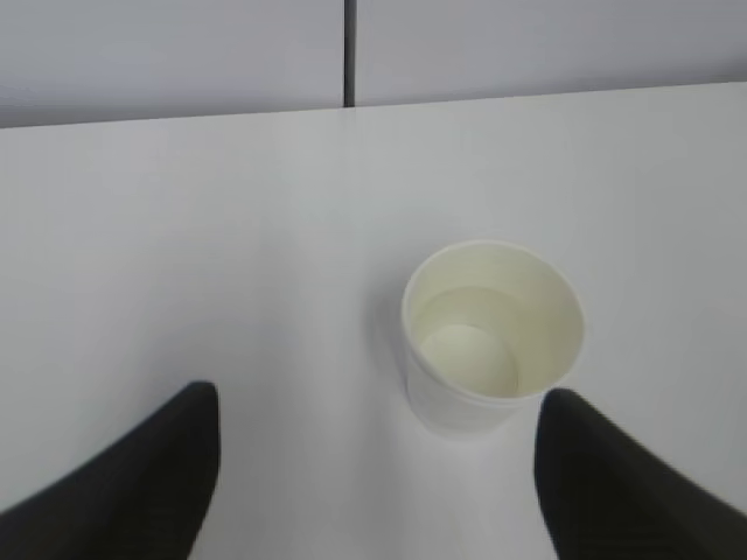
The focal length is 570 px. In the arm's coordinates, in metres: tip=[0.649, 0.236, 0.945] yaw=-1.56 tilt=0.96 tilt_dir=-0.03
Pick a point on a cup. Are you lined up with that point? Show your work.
Cup: at (494, 317)
Spot straight below the gripper: (357, 538)
Error right in the image ≈ 0.066 m
Error up in the image ≈ 0.098 m
Image right, in the arm's axes = (cos(yaw), sin(yaw)) = (cos(-1.56), sin(-1.56)) = (0.011, -1.000)
Image up, in the arm's axes = (-sin(yaw), cos(yaw)) = (1.000, 0.011)
Move = error right × image right + error up × image up = 0.066 × (0.011, -1.000) + 0.098 × (1.000, 0.011) = (0.099, -0.065) m
Goal = tip + move = (0.649, 0.236) + (0.099, -0.065) = (0.748, 0.171) m
Length of the move = √(0.099² + (-0.065)²) = 0.118 m
Lined up (within 0.02 m)? 0.118 ≥ 0.02, so no
